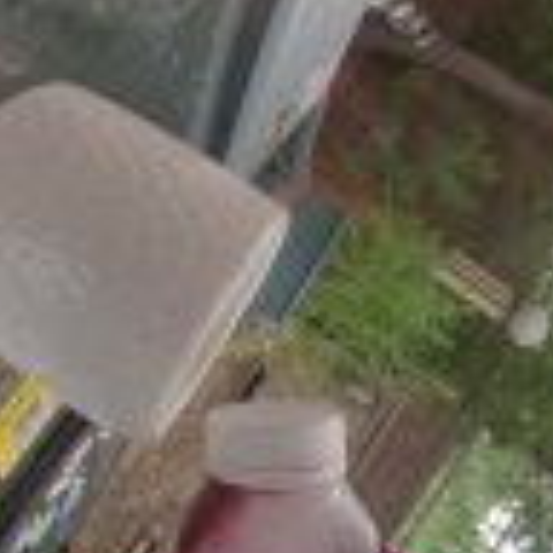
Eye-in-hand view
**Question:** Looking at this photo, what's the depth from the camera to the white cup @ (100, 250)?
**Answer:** 0.13 m.

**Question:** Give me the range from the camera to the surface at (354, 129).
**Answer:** 3.29 m.

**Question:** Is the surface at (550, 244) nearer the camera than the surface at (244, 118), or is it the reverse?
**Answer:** The surface at (244, 118).

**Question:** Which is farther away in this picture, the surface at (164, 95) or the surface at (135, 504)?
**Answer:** The surface at (135, 504).

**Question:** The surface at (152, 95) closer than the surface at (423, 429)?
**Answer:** Yes.

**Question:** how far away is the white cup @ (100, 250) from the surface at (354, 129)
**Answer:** 3.36 m.

